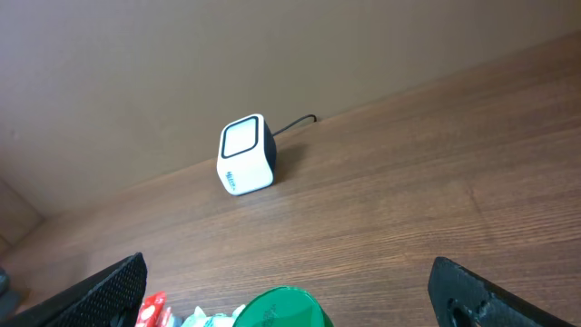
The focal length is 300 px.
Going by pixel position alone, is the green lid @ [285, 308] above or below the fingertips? The green lid @ [285, 308] appears below the fingertips in the picture.
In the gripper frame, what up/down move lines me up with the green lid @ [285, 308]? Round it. The gripper's vertical error to the green lid @ [285, 308], expressed in its own frame, is 9cm down.
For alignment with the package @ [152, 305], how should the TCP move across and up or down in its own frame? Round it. In the gripper's frame, pointing the fingers straight at the package @ [152, 305] calls for a shift of 14cm left and 19cm down.
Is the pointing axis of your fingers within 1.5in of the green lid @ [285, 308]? no
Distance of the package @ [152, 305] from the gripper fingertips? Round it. Measured at the fingertips, my distance to the package @ [152, 305] is 28cm.
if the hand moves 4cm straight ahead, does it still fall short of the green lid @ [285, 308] yes
